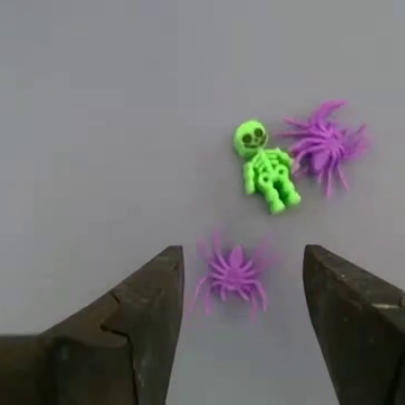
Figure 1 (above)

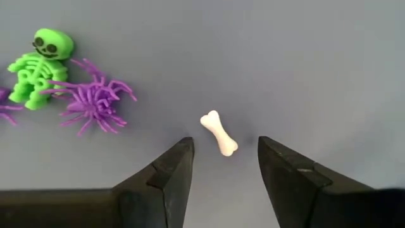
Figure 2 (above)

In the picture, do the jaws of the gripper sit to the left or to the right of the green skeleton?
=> Right.
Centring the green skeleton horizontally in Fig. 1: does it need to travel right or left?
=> Left.
